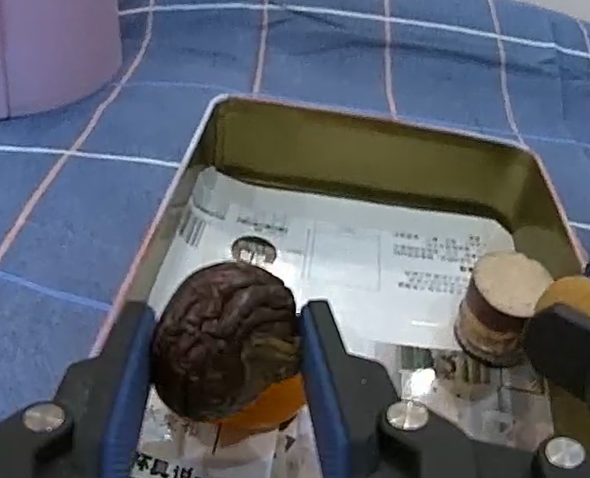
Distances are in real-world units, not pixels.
(1) Between the spot at x=140, y=358 and the spot at x=445, y=9, what's the distance? Reply in plain English.
Solution: As the crow flies, the spot at x=140, y=358 to the spot at x=445, y=9 is 36.0cm.
(2) Between the spot at x=359, y=475 and the spot at x=142, y=188, what's the distance? Reply in plain English.
Solution: As the crow flies, the spot at x=359, y=475 to the spot at x=142, y=188 is 19.3cm.
(3) Between the spot at x=89, y=438 and the spot at x=170, y=369, what's the distance? Reply in plain English.
Solution: As the crow flies, the spot at x=89, y=438 to the spot at x=170, y=369 is 3.2cm.
